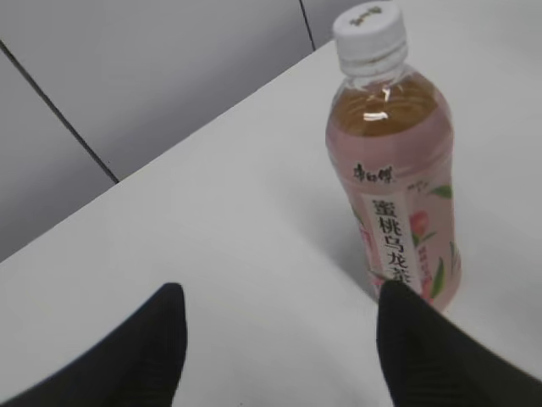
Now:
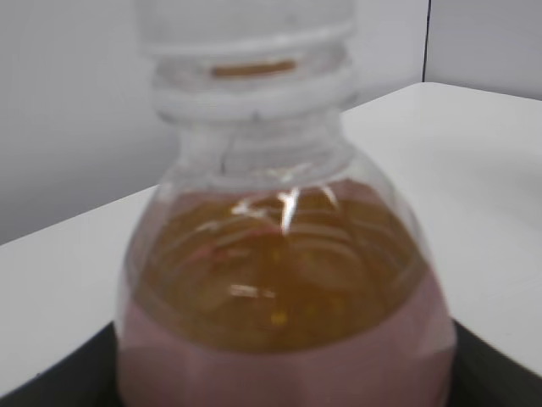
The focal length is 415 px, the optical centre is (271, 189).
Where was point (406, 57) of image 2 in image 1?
out of view
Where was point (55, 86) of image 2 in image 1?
[183, 15]
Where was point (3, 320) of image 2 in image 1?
[206, 181]
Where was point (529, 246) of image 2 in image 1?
out of view
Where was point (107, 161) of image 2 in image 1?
[227, 66]
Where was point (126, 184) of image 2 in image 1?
[243, 82]
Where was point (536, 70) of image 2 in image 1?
out of view
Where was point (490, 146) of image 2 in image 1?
out of view
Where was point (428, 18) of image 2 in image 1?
out of view
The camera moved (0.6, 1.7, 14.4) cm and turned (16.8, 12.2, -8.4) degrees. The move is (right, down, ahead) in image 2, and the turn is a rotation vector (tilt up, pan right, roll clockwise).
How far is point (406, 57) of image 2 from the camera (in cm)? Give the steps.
Same point in image 1: out of view, so can't triangulate
Depth ≈ 70.2 cm
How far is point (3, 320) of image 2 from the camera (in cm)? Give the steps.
Same point in image 1: (206, 181)
Lens distortion: small
Corrected for the turn = (206, 181) rotated by (-16.8, -12.2, 8.4) degrees = (99, 291)
Disparity in x = 99 − 3 = 96 px
Pixels from centre = 99 − 271 = -172 px
Depth = (focal length × move right − pixels from centre × move ahead) / disparity = (415 × 0.6 − (-172) × 14.4) / 96 = (249 − (-2476.8)) / 96 = 2725.8 / 96 = 28.4 cm
